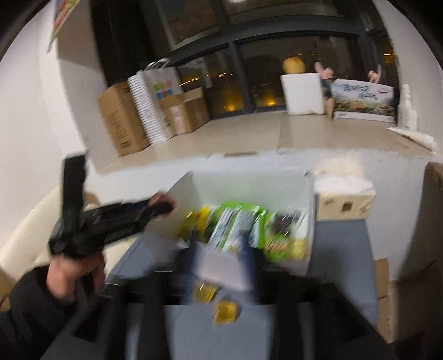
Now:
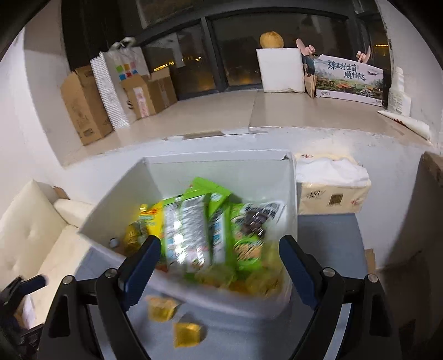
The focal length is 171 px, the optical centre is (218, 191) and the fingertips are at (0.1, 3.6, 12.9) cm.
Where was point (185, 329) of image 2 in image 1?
[224, 307]
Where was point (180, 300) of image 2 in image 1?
[219, 286]
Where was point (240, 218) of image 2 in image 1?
[270, 223]
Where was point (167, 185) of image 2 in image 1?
[210, 195]
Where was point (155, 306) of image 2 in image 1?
[200, 288]
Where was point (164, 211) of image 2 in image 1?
[211, 214]
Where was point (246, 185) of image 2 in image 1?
[275, 196]
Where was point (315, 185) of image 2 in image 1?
[330, 195]
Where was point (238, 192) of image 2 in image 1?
[269, 202]
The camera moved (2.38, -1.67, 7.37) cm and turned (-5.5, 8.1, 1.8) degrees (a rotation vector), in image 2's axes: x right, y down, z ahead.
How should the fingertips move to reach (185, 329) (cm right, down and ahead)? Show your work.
Same point in image 1: (224, 307)
Lens distortion: too large to triangulate
Estimated depth ≈ 15.6 cm
Right of the camera ≈ -4.1 cm
Down from the camera ≈ 17.0 cm
Offset = (right, down, depth) - fingertips = (-4.1, 17.0, 15.6) - (0.1, 3.6, 12.9) = (-4.2, 13.4, 2.7) cm
If I closed now, would that point be between the fingertips? no
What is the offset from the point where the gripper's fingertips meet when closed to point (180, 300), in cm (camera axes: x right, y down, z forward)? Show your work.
Same point in image 1: (219, 286)
Lens distortion: too large to triangulate
Estimated depth ≈ 21.0 cm
Right of the camera ≈ -5.6 cm
Down from the camera ≈ 16.0 cm
Offset = (right, down, depth) - fingertips = (-5.6, 16.0, 21.0) - (0.1, 3.6, 12.9) = (-5.7, 12.4, 8.1) cm
If I closed now, would that point be between the fingertips? no
